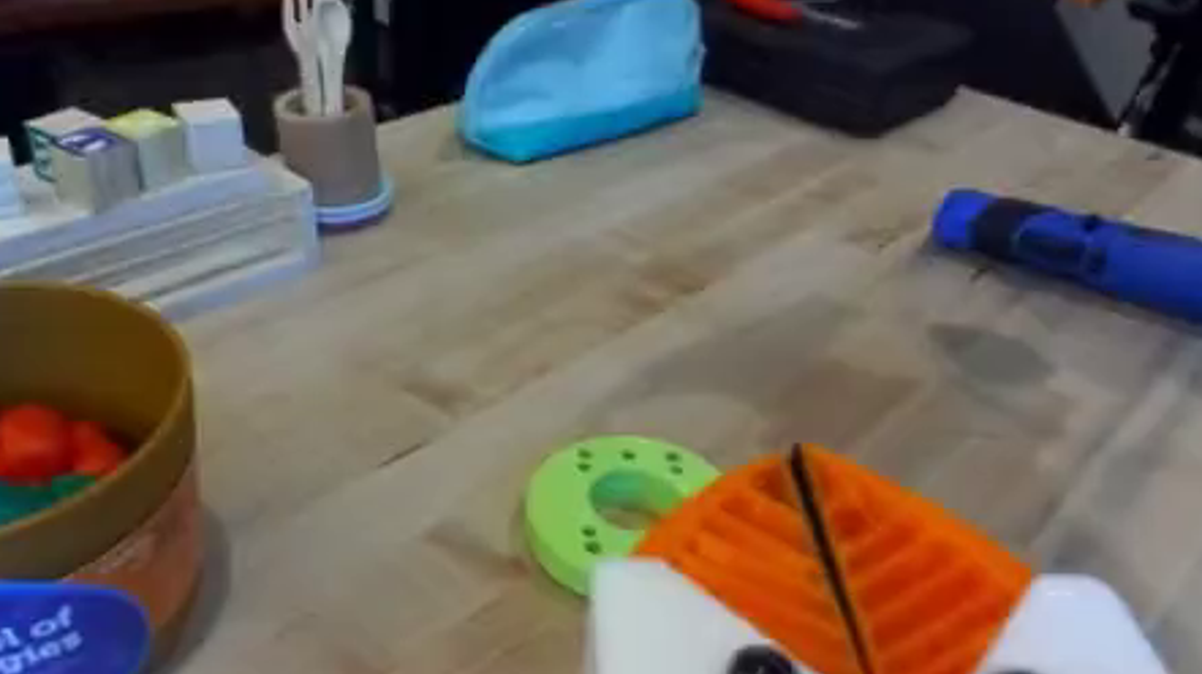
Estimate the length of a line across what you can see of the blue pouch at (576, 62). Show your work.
Actual size ≈ 10.0 cm
Edge pixels: (560, 0), (598, 141)
Size in pixels = √((598 − 560)² + (141 − 0)²) = 146 px
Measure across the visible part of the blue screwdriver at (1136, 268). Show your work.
Actual size ≈ 4.1 cm
Edge pixels: (1130, 299), (1145, 230)
Size in pixels = √((1145 − 1130)² + (299 − 230)²) = 71 px
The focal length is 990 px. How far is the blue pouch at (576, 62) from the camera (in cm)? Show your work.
Distance = focal length × actual size ÷ size in pixels = 990 × 10.0 ÷ 146 = 67.8 cm
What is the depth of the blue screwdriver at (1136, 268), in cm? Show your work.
Distance = focal length × actual size ÷ size in pixels = 990 × 4.1 ÷ 71 = 57.2 cm
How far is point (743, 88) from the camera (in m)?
0.846
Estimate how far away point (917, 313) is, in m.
0.578
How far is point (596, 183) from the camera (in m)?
0.693
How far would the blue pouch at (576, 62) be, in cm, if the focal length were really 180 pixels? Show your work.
Distance = focal length × actual size ÷ size in pixels = 180 × 10.0 ÷ 146 = 12.3 cm
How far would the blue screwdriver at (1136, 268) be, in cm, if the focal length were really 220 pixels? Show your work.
Distance = focal length × actual size ÷ size in pixels = 220 × 4.1 ÷ 71 = 12.7 cm
